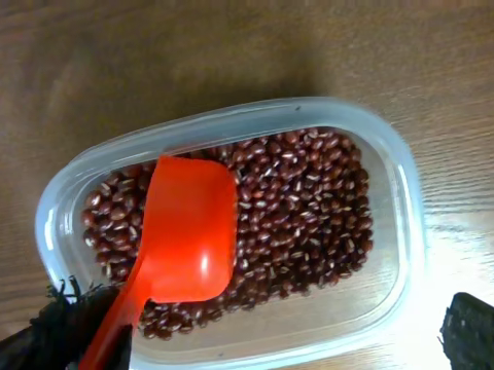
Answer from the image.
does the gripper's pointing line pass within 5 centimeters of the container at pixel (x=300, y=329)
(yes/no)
No
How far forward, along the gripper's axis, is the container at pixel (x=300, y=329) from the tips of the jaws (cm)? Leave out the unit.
9.9
